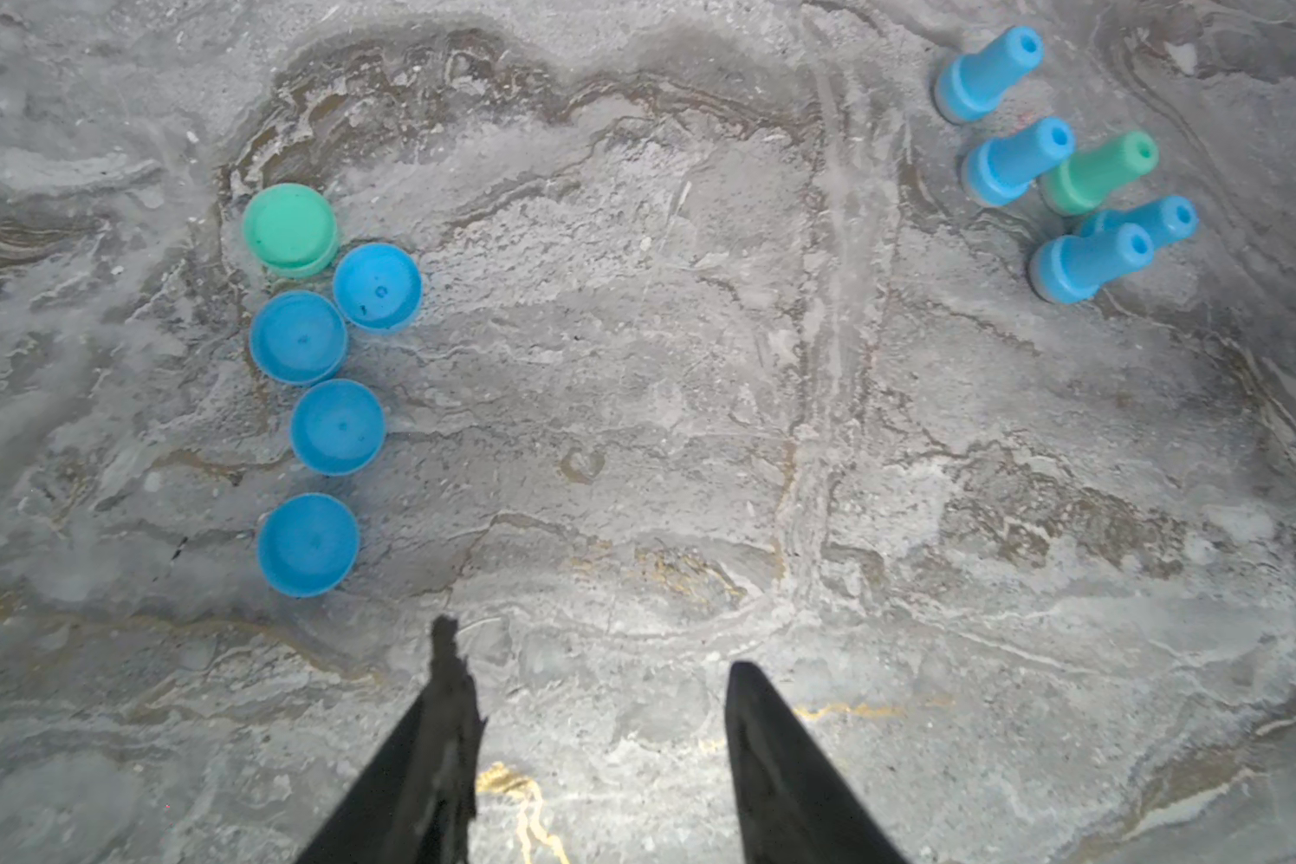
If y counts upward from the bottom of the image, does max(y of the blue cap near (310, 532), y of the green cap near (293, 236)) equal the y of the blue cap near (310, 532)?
no
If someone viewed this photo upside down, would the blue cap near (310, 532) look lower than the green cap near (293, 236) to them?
no
